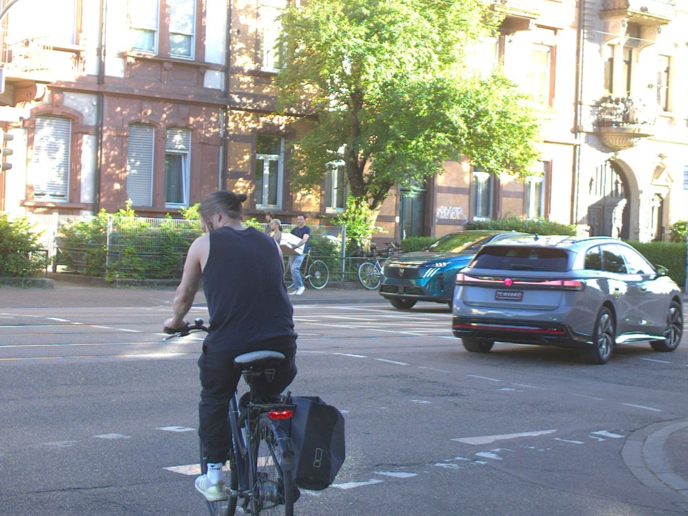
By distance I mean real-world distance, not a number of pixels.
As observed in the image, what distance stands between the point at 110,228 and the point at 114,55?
5846 mm

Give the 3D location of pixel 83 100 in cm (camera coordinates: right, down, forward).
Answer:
(-624, -375, 3702)

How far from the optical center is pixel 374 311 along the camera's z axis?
2836 centimetres

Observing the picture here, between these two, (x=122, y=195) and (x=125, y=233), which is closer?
(x=125, y=233)

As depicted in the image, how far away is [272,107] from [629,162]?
16342 millimetres

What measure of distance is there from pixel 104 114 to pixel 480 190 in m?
13.9

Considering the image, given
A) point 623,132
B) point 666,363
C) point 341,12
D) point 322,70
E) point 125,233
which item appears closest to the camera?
point 666,363

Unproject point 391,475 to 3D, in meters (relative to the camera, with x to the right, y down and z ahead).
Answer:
(0.31, 1.40, 10.06)

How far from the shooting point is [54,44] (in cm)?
3603

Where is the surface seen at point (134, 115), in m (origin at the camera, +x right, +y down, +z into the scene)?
(-5.13, -3.48, 37.87)

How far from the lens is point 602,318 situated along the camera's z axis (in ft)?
60.1

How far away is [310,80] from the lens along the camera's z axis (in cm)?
3920

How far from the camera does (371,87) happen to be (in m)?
37.7

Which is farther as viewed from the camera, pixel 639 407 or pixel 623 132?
pixel 623 132

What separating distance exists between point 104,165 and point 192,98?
10.1 feet

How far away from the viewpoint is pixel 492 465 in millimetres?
10983

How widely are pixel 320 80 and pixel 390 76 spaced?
2.90 m

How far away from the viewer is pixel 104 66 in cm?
3733

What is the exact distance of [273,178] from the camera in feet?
145

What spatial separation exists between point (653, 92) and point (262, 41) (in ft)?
56.6

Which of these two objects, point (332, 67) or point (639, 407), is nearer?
point (639, 407)

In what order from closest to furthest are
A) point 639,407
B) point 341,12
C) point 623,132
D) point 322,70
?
point 639,407
point 341,12
point 322,70
point 623,132

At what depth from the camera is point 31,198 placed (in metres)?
36.0
